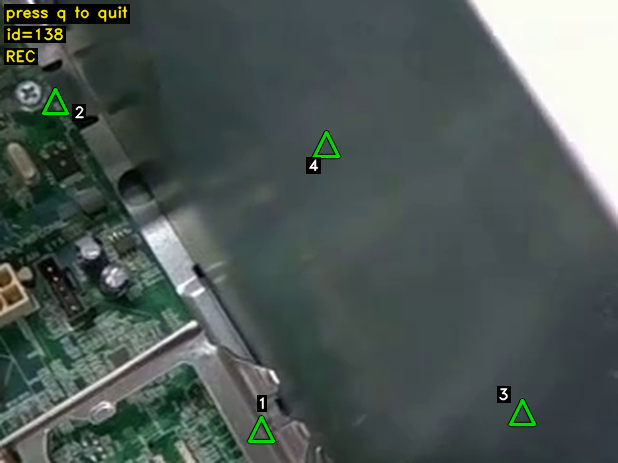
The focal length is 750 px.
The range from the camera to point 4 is 84 mm.
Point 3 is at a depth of 75 mm.
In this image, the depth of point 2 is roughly 188 mm.
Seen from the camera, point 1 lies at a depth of 179 mm.
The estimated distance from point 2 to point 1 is 97 mm.
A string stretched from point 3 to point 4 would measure 35 mm.
